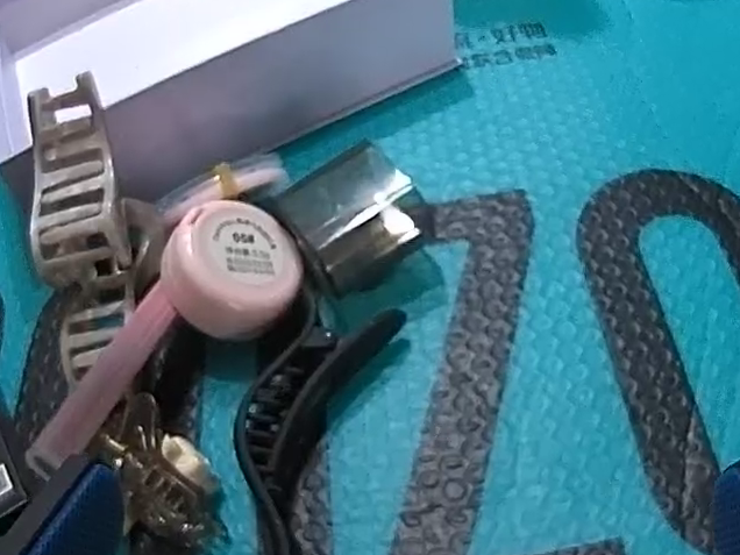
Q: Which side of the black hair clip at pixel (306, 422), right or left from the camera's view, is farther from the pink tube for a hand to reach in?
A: right
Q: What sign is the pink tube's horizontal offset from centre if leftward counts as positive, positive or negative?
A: positive
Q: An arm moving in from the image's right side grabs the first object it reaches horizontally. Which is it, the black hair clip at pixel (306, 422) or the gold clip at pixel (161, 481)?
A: the black hair clip
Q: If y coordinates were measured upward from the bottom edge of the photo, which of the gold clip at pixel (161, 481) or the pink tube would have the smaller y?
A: the gold clip
